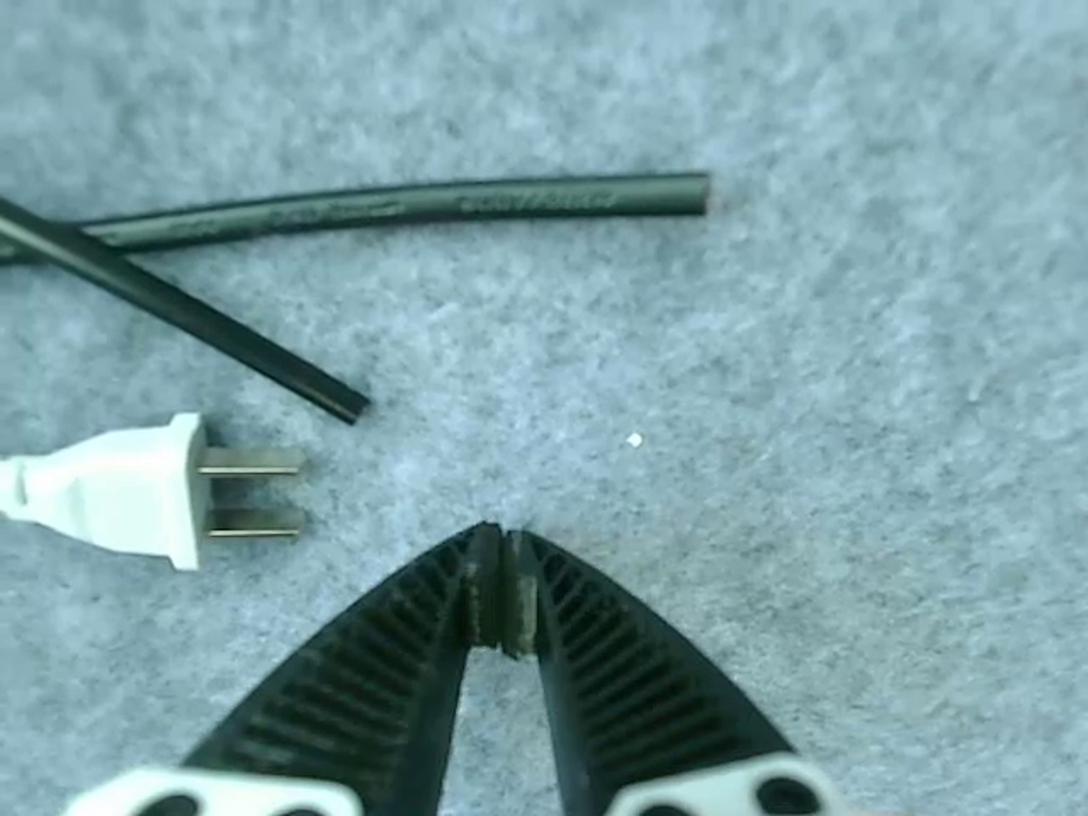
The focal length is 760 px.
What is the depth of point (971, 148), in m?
0.100
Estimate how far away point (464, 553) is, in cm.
11.6
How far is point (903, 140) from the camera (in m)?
0.099
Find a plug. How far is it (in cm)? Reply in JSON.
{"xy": [128, 490], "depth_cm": 11.3}
